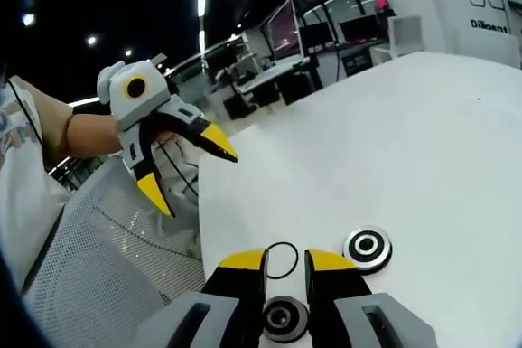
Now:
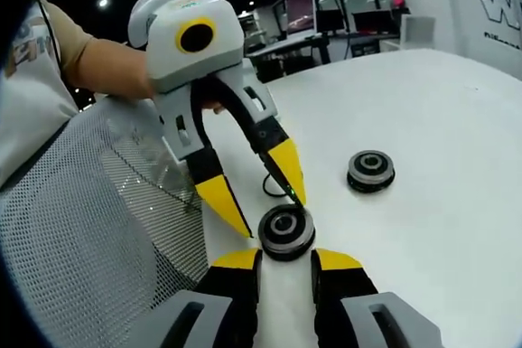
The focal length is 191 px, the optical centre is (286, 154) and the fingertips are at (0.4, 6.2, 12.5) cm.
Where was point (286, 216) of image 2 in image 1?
[281, 310]
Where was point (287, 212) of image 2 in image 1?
[282, 306]
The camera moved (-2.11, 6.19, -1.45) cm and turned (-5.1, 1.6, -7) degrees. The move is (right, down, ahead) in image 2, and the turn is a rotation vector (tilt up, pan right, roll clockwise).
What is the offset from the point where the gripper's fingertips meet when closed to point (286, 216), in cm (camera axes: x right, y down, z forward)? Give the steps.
In image 1: (281, 310)
Lens distortion: too large to triangulate
Estimated depth ≈ 13.5 cm
Right of the camera = (x - centre x) × depth / focal length = (286 - 286) × 13.5 / 191 = 0.0 cm
Down from the camera = (y - centre y) × depth / focal length = (216 - 154) × 13.5 / 191 = 4.4 cm
Offset = (right, down, depth) - fingertips = (0.0, 4.4, 13.5) - (0.4, 6.2, 12.5) = (-0.4, -1.8, 1.0) cm
Would the fingertips close on that exact spot? maybe
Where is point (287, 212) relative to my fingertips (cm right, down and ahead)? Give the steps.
In image 1: (282, 306)
Lens distortion: too large to triangulate
Estimated depth ≈ 13.8 cm
Right of the camera = (x - centre x) × depth / focal length = (287 - 286) × 13.8 / 191 = 0.1 cm
Down from the camera = (y - centre y) × depth / focal length = (212 - 154) × 13.8 / 191 = 4.2 cm
Offset = (right, down, depth) - fingertips = (0.1, 4.2, 13.8) - (0.4, 6.2, 12.5) = (-0.3, -2.0, 1.3) cm
Would the fingertips close on that exact spot? no
